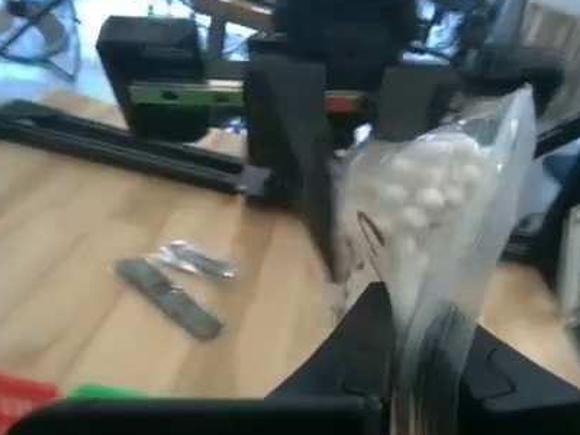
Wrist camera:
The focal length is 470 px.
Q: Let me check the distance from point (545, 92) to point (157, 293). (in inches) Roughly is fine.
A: roughly 15 inches
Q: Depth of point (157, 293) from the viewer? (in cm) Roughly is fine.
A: roughly 45 centimeters
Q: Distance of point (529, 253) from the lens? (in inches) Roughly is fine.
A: roughly 24 inches
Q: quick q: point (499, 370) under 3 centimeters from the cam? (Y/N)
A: N
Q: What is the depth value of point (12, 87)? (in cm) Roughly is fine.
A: roughly 288 centimeters
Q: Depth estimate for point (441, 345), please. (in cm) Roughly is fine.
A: roughly 7 centimeters
